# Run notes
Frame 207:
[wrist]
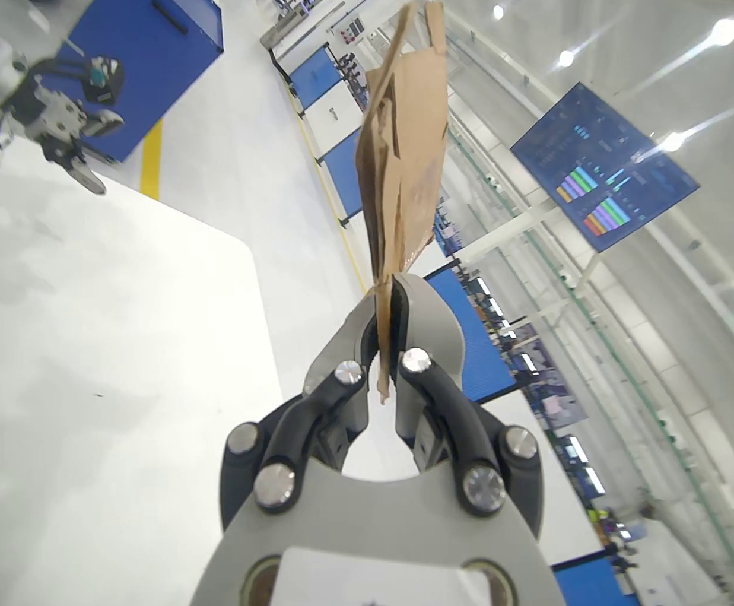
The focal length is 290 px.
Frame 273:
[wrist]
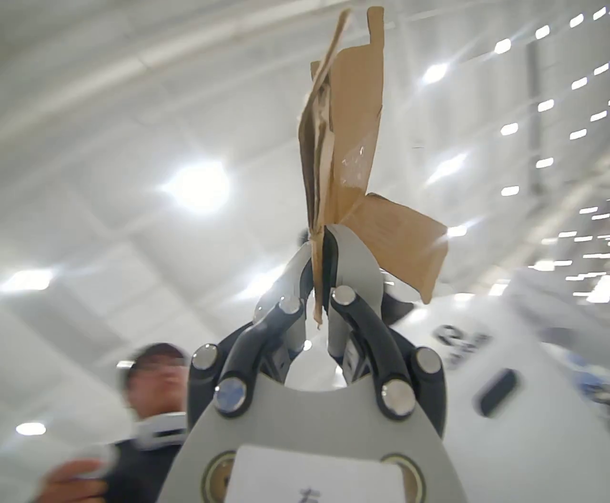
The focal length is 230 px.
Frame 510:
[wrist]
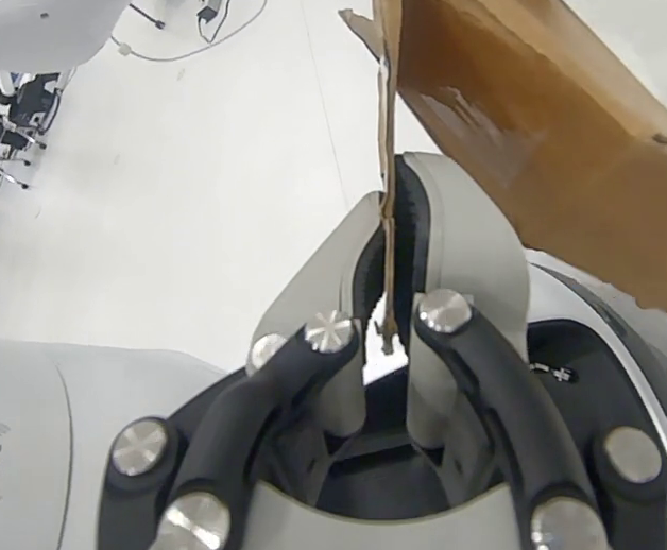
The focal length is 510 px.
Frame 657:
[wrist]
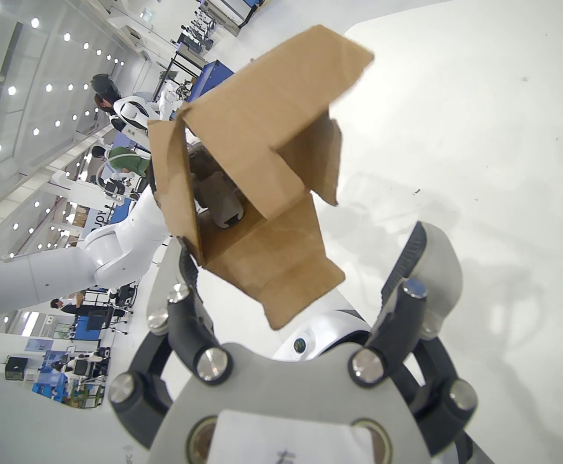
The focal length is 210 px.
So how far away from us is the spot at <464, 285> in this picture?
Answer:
25 cm
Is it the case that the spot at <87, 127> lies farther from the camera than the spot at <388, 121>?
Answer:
Yes
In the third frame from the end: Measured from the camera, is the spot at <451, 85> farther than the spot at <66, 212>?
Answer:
Yes
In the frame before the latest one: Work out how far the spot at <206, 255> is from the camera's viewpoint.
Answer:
190 cm
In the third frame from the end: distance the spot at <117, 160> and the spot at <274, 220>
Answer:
251 cm
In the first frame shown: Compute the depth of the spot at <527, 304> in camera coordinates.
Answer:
408 cm
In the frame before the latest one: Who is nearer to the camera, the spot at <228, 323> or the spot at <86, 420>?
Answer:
The spot at <86, 420>
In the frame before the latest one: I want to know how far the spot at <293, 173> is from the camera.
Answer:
166 cm
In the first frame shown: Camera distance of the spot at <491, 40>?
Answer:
430 cm
